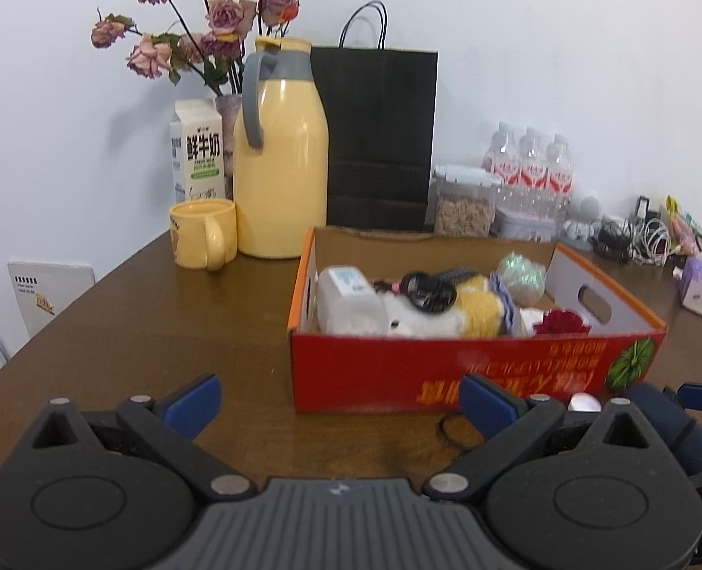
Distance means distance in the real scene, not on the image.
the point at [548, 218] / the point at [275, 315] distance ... 57.5 cm
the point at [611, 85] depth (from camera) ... 59.0 cm
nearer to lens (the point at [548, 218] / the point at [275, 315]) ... The point at [275, 315]
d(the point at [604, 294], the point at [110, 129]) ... 97.0 cm
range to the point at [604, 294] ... 34.3 cm
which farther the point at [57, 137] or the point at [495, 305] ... The point at [57, 137]
